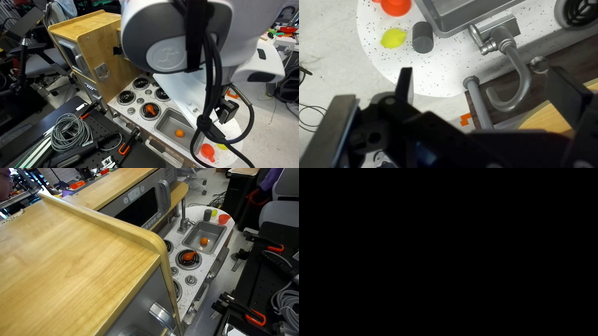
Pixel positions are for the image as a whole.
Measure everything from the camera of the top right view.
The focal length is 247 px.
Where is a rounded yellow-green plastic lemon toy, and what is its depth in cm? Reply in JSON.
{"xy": [392, 37], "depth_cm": 52.2}
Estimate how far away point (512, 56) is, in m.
0.446
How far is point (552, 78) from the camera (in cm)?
15.5
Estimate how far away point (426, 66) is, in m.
0.588
